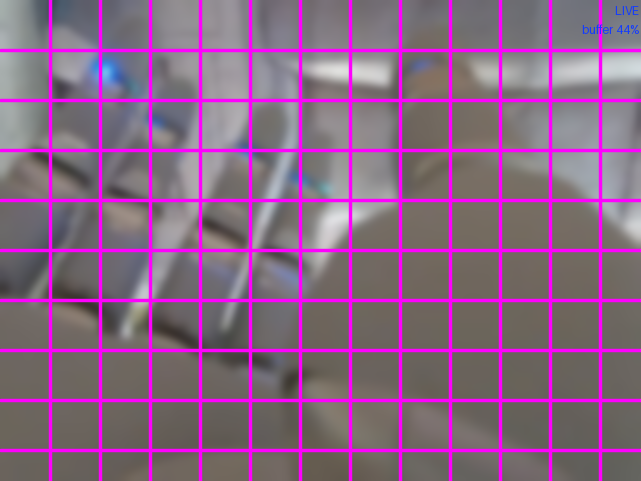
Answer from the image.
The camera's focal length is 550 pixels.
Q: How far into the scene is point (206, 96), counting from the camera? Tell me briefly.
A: 61.2 cm or so.
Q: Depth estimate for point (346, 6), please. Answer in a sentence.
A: The depth is 58.6 cm.
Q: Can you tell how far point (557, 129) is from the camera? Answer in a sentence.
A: Its depth is about 60.1 cm.
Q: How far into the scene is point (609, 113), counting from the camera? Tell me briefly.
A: Roughly 59.7 cm from the viewpoint.
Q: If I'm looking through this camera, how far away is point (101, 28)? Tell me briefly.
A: About 55.9 cm from the camera.
